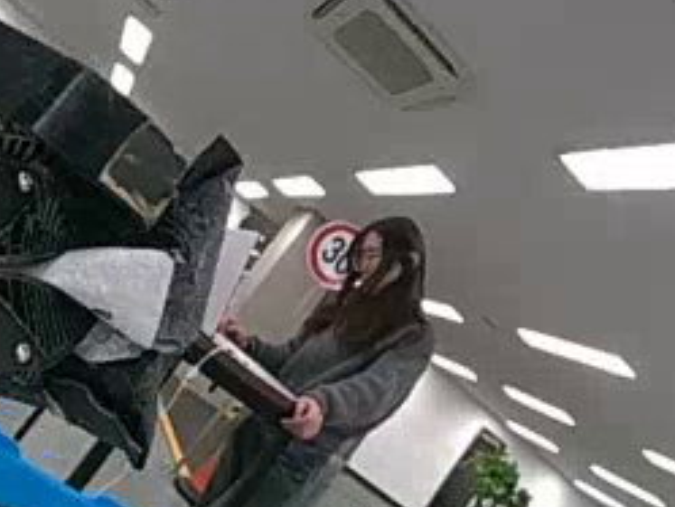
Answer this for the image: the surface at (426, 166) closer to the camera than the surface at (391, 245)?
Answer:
No
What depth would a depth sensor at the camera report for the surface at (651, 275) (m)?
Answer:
3.59 meters
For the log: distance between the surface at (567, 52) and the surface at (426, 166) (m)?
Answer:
1.51 meters
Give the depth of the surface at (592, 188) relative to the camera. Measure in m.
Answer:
3.19 meters
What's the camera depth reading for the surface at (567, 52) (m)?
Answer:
2.58 meters
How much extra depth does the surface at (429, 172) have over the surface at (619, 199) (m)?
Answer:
0.78 meters
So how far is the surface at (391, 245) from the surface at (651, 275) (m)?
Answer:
2.49 meters
